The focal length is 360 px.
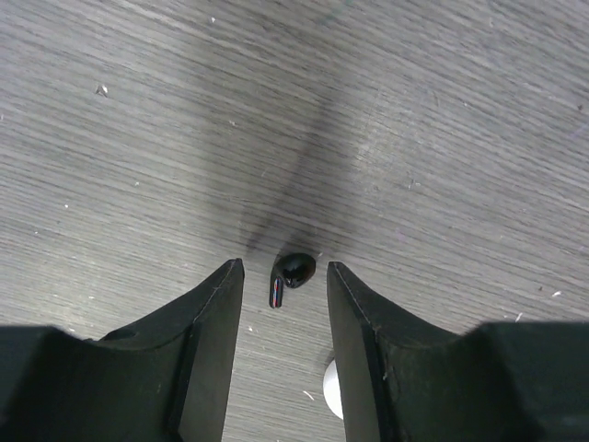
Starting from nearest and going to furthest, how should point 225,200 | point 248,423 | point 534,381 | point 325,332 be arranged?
1. point 534,381
2. point 225,200
3. point 325,332
4. point 248,423

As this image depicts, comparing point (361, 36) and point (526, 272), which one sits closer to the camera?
point (361, 36)

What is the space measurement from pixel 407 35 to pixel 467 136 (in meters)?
0.042

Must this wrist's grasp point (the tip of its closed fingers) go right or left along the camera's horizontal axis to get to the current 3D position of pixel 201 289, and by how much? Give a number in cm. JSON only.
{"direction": "left", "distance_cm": 2.4}

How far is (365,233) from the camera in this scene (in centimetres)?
15.1

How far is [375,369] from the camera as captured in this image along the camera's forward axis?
0.213 ft

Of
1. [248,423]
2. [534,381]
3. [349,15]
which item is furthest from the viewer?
[248,423]

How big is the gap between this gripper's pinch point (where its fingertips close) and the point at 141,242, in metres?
0.063

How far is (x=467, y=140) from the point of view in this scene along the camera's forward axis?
0.130 m

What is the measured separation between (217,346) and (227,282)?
0.076 ft

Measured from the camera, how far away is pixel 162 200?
0.144 meters

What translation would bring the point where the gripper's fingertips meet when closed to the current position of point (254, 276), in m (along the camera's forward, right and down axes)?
(0.014, -0.014, 0.005)

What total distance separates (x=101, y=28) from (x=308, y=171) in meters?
0.082

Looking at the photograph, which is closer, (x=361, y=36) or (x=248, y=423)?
(x=361, y=36)

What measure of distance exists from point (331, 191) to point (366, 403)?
85 mm

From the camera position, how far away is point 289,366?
195mm

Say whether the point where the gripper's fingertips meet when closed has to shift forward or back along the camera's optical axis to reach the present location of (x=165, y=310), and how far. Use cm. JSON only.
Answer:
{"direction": "back", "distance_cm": 5.7}

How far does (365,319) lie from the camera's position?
0.276 ft

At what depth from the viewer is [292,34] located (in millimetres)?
113

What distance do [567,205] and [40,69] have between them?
0.201m

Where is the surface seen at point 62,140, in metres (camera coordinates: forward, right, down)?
(0.132, -0.084, -0.031)

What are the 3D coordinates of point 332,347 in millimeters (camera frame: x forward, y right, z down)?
(187, 22, 63)

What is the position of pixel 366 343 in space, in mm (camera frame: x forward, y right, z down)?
(71, 15, 23)

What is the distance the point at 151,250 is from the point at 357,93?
0.346ft

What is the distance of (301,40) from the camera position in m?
0.114

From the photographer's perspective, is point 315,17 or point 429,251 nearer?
point 315,17

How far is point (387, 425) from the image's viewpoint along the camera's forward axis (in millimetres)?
66
